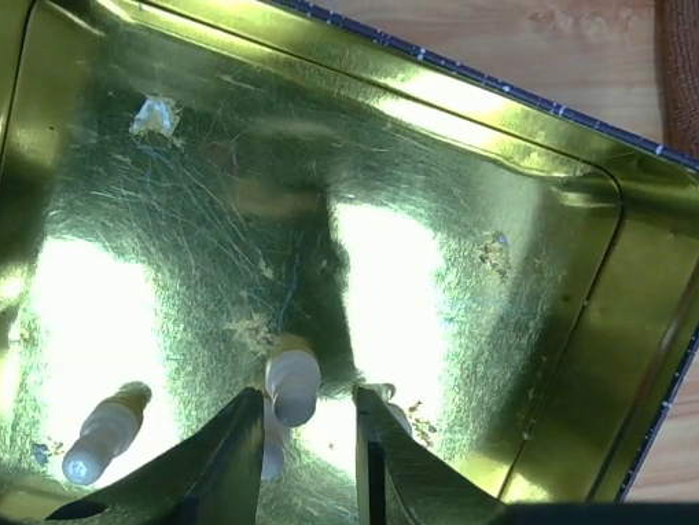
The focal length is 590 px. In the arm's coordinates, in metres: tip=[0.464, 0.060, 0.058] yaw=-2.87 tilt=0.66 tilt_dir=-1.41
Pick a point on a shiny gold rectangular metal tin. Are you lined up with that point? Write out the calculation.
Shiny gold rectangular metal tin: at (88, 261)
Where the gripper would land if it went straight down: (307, 393)
Gap right in the image ~ -0.060 m
Gap up in the image ~ 0.033 m
Image right, in the arm's axes = (cos(yaw), sin(yaw)) = (cos(-2.87), sin(-2.87)) = (-0.963, -0.268)
Image up, in the arm's axes = (-sin(yaw), cos(yaw)) = (0.268, -0.963)
Move = gap right * image right + gap up * image up = -0.060 * (-0.963, -0.268) + 0.033 * (0.268, -0.963) = (0.067, -0.016) m
Target = tip + move = (0.464, 0.060) + (0.067, -0.016) = (0.531, 0.044) m
Length of the move = sqrt(0.067**2 + (-0.016)**2) = 0.069 m
Lined up (within 0.02 m)? 0.069 >= 0.02, so no
